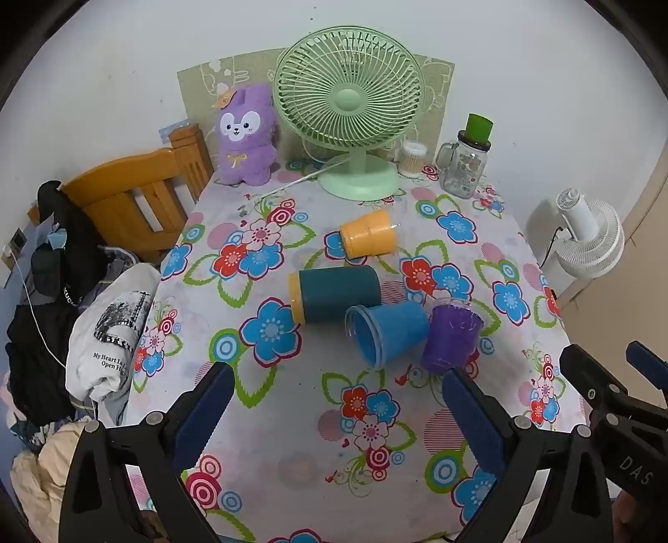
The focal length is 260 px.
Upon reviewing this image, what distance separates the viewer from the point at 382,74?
23.8 cm

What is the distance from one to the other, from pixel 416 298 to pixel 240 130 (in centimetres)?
45.2

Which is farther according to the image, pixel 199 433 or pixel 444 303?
pixel 444 303

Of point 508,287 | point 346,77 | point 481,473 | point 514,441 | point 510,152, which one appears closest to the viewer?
point 514,441

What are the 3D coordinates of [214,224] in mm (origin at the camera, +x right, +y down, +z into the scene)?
(-233, -127, 441)

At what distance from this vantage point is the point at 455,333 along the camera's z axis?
0.874 feet

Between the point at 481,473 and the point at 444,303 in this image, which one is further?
the point at 444,303

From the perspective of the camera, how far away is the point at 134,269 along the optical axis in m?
0.542

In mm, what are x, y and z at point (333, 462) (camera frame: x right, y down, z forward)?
(-3, 190, 240)

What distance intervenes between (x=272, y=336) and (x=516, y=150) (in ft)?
2.473

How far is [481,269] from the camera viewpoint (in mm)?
388

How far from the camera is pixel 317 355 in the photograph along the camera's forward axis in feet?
1.021

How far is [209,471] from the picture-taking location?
22.2 centimetres

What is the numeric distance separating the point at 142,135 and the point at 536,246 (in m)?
1.401

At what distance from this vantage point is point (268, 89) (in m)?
0.388

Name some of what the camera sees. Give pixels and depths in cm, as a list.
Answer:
- teal cup (336,292): 30.1 cm
- counter (293,418): 26.8 cm
- blue cup (389,334): 26.0 cm
- orange cup (368,238): 35.4 cm

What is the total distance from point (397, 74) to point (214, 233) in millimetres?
400

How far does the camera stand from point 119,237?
65.0 cm
